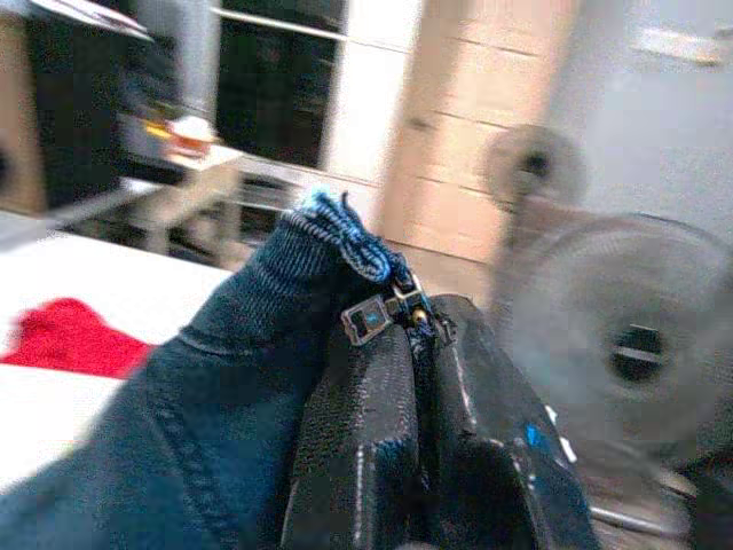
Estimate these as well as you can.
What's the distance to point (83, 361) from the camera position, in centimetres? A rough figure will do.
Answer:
Close to 54 cm.
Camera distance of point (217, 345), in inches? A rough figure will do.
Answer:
It's 3 in away.
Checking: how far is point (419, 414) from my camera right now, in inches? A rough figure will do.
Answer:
It's about 3 in away.
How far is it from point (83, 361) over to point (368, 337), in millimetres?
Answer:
Somewhere around 577 mm.
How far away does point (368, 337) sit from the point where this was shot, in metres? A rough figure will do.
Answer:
It's roughly 0.07 m from the lens.
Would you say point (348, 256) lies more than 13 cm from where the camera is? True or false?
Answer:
false
